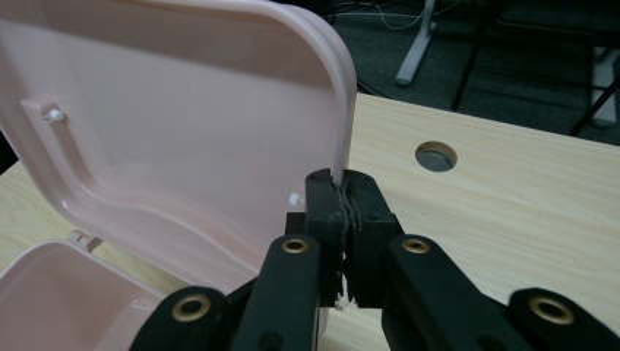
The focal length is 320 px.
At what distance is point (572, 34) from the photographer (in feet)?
2.974

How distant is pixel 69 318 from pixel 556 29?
48.95 inches

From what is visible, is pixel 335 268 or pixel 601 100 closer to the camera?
pixel 335 268

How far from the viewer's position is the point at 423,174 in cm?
37.7

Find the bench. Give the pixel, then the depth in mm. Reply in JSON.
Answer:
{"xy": [512, 204], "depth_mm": 343}

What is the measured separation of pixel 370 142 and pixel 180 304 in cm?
37.8

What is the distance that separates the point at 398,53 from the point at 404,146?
1336mm

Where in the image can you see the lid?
(182, 125)

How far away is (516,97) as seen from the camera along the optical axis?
132.1cm

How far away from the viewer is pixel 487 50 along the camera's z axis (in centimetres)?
152.0

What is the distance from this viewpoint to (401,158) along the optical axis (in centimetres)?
39.4

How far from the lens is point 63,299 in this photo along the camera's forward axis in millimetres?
250

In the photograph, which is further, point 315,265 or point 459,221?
point 459,221

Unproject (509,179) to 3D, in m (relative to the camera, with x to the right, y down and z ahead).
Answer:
(0.229, 0.005, 0.362)

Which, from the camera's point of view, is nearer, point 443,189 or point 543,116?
point 443,189

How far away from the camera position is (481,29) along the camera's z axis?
1.046m

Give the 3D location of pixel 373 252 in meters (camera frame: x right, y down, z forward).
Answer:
(0.015, 0.019, 0.077)

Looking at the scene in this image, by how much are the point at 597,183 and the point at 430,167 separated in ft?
0.574

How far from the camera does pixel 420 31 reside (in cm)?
157.9
